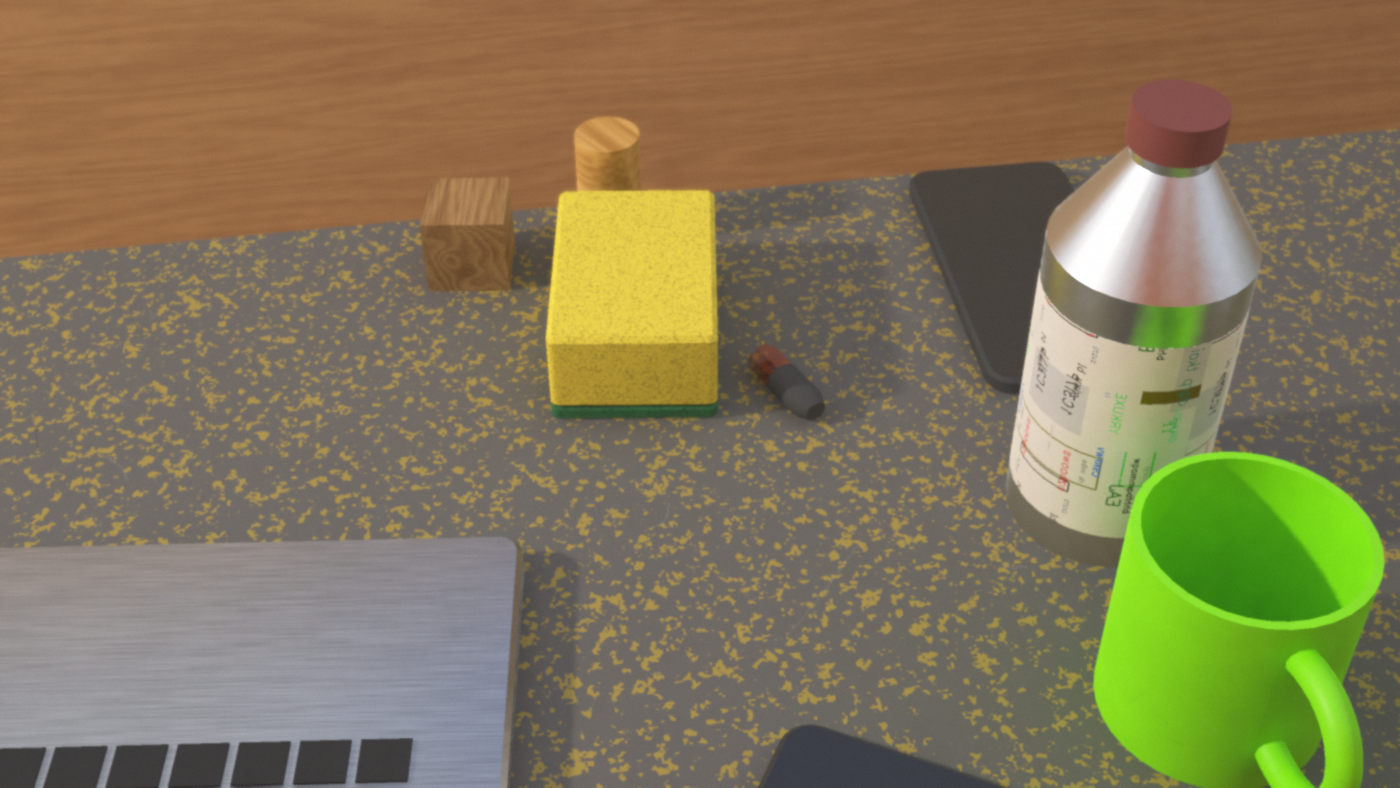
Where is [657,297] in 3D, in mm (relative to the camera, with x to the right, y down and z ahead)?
(-16, -37, 661)

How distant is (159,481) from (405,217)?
556 mm

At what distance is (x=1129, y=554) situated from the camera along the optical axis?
519 mm

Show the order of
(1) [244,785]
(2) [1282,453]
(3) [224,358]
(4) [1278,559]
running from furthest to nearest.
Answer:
1. (3) [224,358]
2. (2) [1282,453]
3. (4) [1278,559]
4. (1) [244,785]

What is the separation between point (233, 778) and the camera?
0.526 metres

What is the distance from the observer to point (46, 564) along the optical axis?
1.953 ft

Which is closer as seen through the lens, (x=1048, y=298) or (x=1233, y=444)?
(x=1048, y=298)

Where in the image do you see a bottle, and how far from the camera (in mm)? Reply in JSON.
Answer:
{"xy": [1132, 325], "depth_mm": 539}

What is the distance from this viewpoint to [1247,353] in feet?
2.287

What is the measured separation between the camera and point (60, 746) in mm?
537

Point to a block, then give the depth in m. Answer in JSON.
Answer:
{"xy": [468, 234], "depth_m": 0.711}

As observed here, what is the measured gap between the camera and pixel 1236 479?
54.6 centimetres

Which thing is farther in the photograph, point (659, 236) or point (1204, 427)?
point (659, 236)

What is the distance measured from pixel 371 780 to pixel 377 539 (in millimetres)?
105

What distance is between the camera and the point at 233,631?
572 millimetres

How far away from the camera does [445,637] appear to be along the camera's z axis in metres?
0.570

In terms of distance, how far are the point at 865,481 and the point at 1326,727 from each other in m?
0.207

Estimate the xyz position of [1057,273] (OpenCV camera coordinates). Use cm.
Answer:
(11.5, -3.9, 55.1)

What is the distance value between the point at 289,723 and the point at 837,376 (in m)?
0.259
